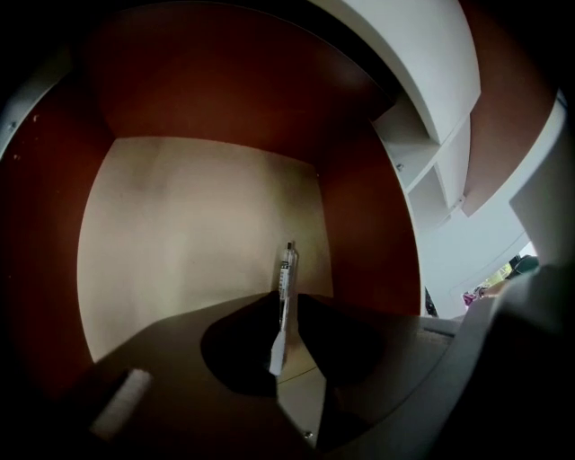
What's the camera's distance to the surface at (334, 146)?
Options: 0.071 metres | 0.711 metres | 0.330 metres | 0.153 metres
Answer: 0.153 metres
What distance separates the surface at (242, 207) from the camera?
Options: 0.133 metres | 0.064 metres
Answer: 0.133 metres
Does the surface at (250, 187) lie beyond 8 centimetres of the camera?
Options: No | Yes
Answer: Yes
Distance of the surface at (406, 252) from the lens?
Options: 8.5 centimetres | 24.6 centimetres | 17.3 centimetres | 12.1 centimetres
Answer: 8.5 centimetres
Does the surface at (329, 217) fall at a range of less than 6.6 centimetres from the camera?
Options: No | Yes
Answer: No
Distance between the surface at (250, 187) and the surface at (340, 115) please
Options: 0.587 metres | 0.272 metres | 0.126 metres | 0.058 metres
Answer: 0.126 metres
